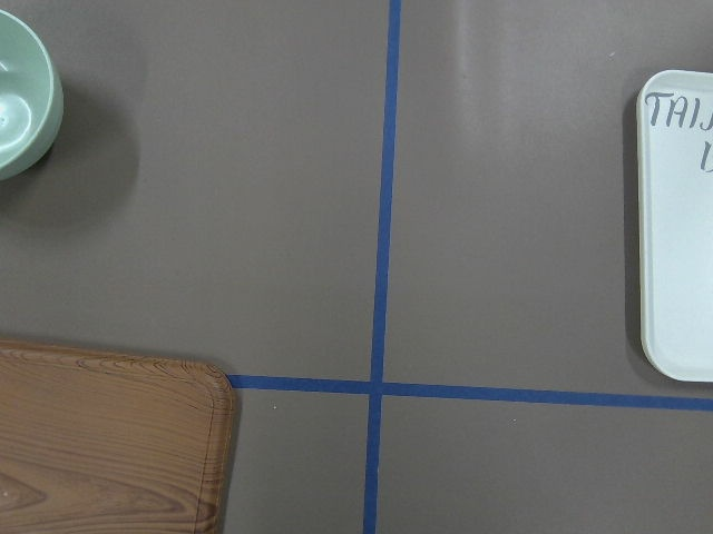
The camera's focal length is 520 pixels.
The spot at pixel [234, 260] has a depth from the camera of 41.8 centimeters.
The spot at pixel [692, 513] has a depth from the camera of 41.5 centimeters.
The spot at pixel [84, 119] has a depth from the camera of 42.5 centimeters.
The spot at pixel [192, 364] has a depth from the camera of 39.7 centimeters.
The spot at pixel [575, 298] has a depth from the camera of 43.2 centimeters.
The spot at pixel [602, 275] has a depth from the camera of 43.6 centimeters.
